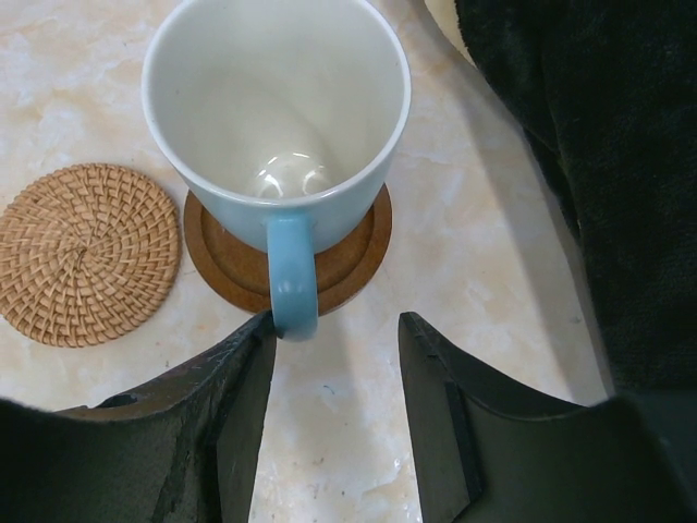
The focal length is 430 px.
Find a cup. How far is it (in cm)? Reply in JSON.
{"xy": [277, 100], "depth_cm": 18.1}
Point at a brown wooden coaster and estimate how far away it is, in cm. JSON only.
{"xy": [233, 267], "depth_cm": 21.8}
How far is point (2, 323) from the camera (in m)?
0.215
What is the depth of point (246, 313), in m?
0.223
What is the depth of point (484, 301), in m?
0.232
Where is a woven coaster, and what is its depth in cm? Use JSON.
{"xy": [90, 233], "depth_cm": 22.1}
